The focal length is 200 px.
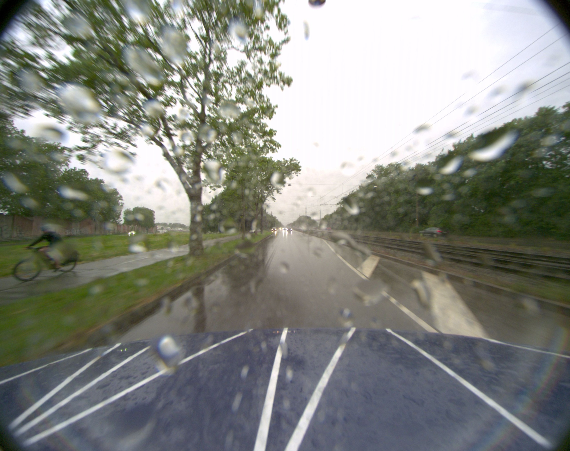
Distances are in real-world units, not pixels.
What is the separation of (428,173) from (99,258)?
52849 millimetres

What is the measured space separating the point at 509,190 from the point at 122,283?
36.5 metres

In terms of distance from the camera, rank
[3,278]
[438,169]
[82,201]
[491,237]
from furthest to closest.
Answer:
1. [82,201]
2. [438,169]
3. [491,237]
4. [3,278]

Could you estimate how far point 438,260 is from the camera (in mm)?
8887

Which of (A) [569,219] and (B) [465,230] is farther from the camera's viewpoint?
(B) [465,230]

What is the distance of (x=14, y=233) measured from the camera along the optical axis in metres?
31.0

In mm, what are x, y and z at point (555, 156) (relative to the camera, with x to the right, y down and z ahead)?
(30187, -7981, 22441)

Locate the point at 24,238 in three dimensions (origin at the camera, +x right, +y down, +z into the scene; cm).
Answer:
(-4127, 164, 3158)

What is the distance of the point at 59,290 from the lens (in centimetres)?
600

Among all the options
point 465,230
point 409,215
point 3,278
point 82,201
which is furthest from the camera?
point 82,201

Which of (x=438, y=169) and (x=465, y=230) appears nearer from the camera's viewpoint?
(x=465, y=230)

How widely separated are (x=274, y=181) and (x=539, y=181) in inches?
1181

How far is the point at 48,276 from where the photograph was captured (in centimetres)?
744

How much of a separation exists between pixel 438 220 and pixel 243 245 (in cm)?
3502

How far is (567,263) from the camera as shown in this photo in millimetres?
8057

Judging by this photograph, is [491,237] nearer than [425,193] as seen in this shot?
Yes

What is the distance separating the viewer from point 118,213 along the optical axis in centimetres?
7238

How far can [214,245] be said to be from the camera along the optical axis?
19.3 m

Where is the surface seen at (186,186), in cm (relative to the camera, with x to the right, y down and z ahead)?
(-427, -178, 860)

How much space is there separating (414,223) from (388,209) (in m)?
6.11

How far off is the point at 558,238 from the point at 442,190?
50.6 feet

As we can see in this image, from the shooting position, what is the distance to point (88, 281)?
6855mm

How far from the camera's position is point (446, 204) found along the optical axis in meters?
32.9
